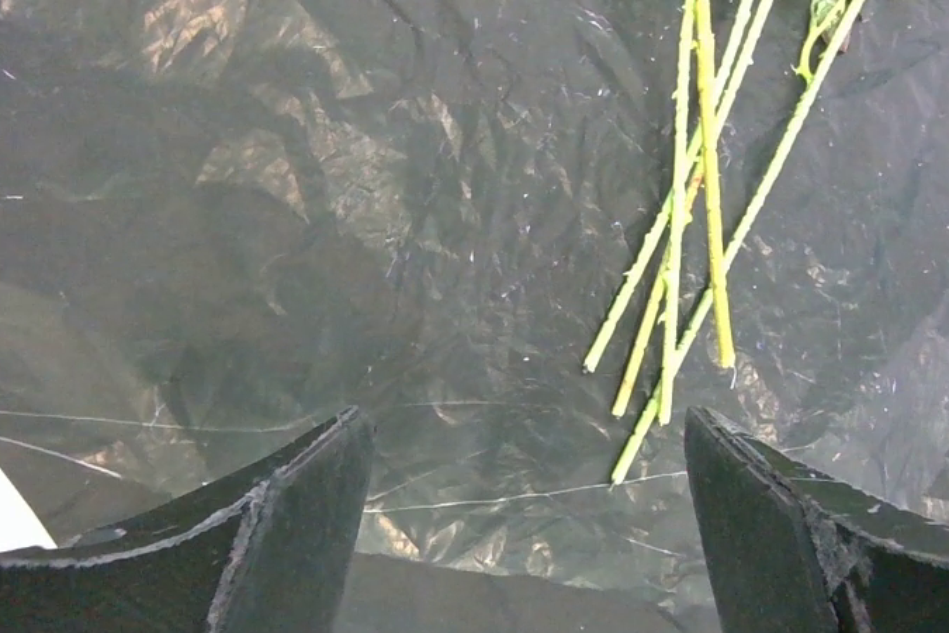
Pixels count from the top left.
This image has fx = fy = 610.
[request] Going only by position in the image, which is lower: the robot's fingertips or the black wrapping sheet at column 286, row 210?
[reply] the robot's fingertips
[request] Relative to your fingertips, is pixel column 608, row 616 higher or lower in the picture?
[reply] lower
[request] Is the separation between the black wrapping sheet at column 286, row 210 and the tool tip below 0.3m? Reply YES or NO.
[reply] YES
